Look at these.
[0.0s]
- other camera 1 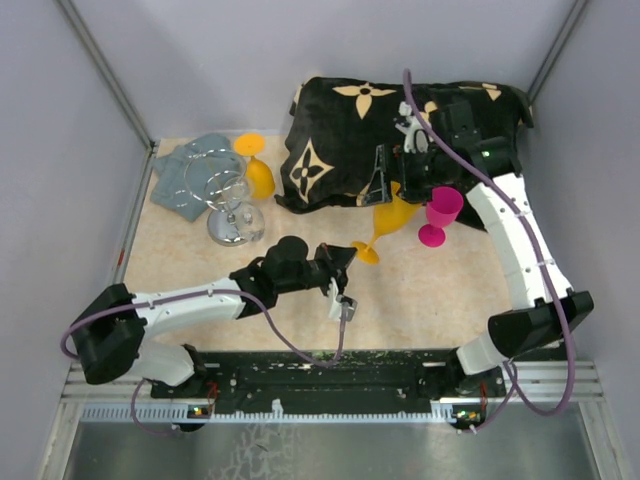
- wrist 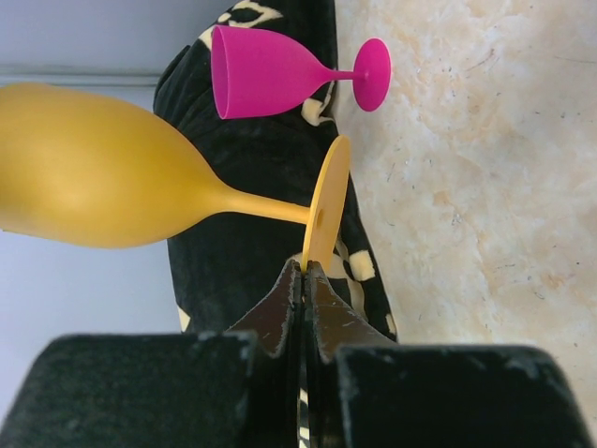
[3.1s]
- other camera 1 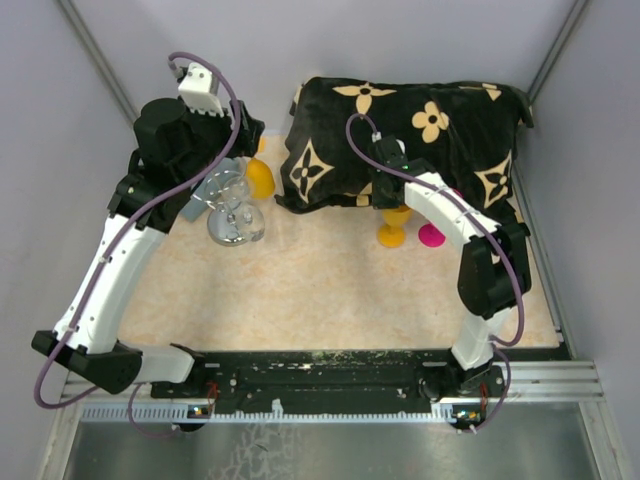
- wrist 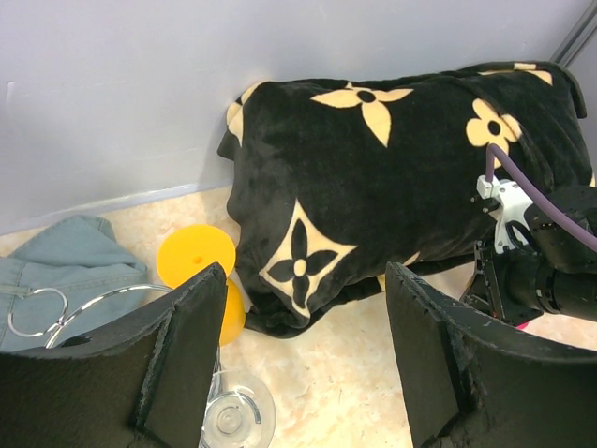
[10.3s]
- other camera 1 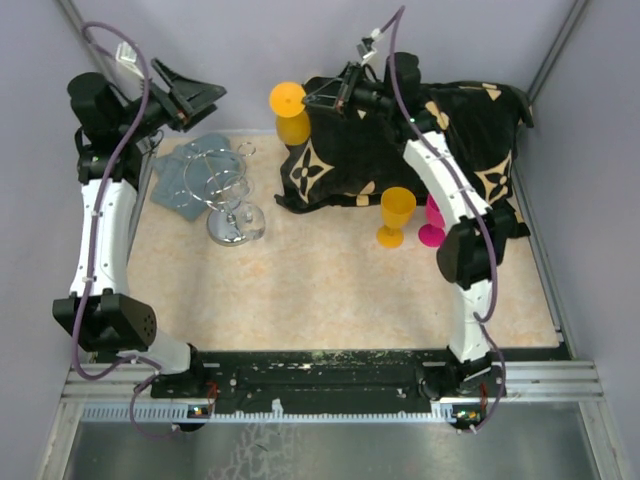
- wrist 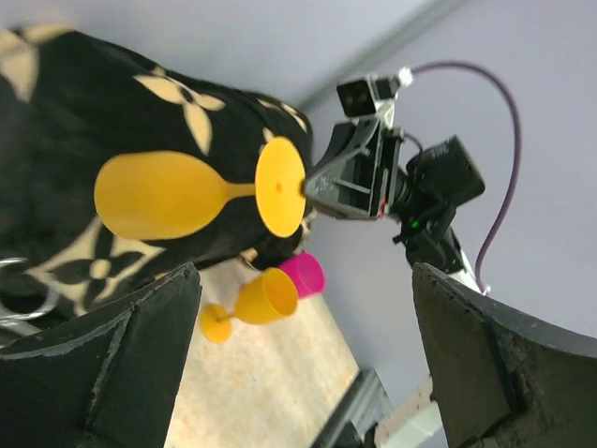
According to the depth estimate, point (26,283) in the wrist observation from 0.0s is 59 cm from the camera.
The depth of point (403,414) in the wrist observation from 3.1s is 52 cm.
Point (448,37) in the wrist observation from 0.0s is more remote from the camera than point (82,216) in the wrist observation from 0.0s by 13 cm.
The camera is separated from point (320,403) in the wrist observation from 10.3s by 81 cm.
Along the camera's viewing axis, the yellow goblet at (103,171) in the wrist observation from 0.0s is 15 cm out.
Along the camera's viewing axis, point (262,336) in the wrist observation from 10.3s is 76 cm out.
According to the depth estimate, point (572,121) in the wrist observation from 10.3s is 71 cm from the camera.
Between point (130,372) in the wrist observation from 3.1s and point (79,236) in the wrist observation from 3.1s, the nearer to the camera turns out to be point (130,372) in the wrist observation from 3.1s.
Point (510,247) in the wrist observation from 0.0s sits 26 cm from the camera.
